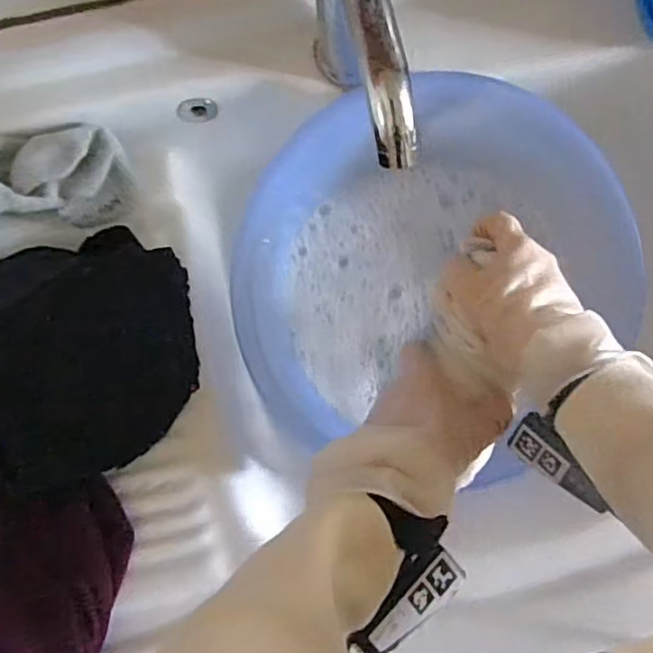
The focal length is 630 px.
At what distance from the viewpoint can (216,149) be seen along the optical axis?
20.95 inches

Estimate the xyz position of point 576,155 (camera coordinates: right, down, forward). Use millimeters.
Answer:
(201, -137, 489)

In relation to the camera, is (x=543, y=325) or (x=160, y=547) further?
(x=160, y=547)

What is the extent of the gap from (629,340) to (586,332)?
185 mm

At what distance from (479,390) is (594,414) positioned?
0.106 meters

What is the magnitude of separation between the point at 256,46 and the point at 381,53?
0.178 m

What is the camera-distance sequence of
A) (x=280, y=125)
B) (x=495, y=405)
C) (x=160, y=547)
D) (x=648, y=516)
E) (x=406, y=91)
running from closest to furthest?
(x=648, y=516) < (x=406, y=91) < (x=495, y=405) < (x=160, y=547) < (x=280, y=125)

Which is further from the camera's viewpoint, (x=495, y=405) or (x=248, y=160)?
(x=248, y=160)

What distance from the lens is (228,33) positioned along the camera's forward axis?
1.598 feet

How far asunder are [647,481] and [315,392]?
0.999ft

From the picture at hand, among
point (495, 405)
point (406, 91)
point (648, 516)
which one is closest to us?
point (648, 516)

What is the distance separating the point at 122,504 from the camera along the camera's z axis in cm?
46.3

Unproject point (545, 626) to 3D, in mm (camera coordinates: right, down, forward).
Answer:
(156, 212, 441)

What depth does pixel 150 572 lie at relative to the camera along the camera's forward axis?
0.453 metres

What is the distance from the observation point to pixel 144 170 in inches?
20.67

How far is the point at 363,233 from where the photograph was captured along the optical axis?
57.6 cm

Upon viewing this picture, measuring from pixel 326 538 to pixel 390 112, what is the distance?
23.2cm

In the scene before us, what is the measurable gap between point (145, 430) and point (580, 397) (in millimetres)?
311

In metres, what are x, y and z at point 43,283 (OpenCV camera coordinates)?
(-0.208, -0.032, 0.489)

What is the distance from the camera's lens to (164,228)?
0.542 meters

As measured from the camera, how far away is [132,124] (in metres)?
0.507

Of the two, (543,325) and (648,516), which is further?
(543,325)

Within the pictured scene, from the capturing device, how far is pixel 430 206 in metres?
0.578
